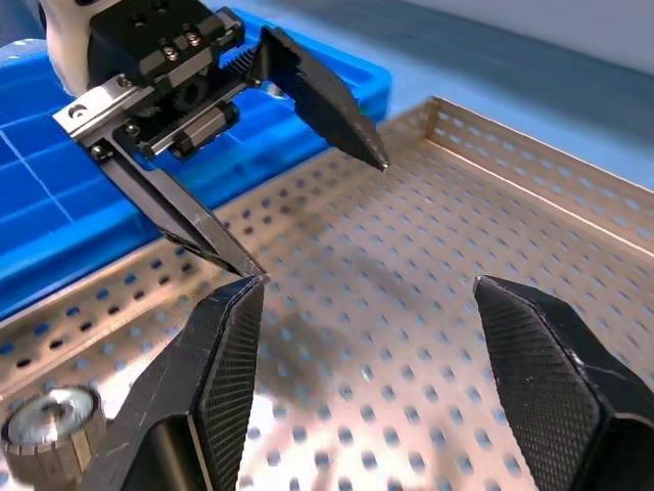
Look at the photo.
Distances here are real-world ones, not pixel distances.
**Report the point-to-point distance between the point at (171, 364) and the point at (404, 457). Answer in a sentence.**
That's roughly 14.6 centimeters.

**Please tell me the depth of the point at (424, 115) as seen from the camera. Tell me briefly.**
Somewhere near 33.5 centimeters.

**From where this photo was taken, how far away is the point at (372, 310)? Tell me briefly.**
Around 22.8 centimeters.

